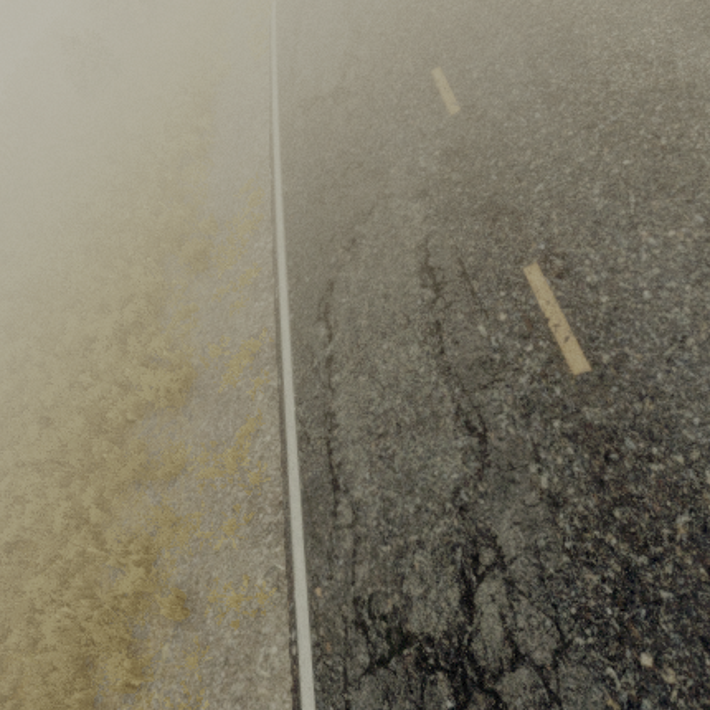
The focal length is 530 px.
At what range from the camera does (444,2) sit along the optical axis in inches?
487

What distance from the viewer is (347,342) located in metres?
7.76

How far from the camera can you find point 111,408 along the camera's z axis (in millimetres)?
9946

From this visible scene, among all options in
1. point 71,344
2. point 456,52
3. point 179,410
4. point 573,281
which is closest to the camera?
point 573,281

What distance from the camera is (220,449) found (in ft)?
26.2

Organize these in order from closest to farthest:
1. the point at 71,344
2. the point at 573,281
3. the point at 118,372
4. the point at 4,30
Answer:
1. the point at 573,281
2. the point at 118,372
3. the point at 71,344
4. the point at 4,30

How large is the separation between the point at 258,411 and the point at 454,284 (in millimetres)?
3394

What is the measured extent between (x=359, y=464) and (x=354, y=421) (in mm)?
647

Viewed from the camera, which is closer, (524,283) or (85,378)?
(524,283)

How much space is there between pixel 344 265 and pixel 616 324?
169 inches

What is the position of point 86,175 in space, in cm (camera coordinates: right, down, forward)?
(-922, -598, 1832)

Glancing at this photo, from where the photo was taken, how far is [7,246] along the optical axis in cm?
1848

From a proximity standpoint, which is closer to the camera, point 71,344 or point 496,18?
point 496,18

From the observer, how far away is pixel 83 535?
807cm

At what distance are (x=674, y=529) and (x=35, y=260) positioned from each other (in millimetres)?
17245

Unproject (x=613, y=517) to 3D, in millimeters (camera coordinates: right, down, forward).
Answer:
(2297, 1488, 4768)

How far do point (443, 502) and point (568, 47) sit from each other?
7.79 m

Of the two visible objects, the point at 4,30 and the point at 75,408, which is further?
the point at 4,30

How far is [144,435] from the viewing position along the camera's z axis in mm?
9095

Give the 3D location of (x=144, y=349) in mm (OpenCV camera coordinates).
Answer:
(-4285, -64, 10489)

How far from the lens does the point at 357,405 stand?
6.97 meters

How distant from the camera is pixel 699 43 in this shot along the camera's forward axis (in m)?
8.09

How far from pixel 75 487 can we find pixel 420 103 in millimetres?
9479
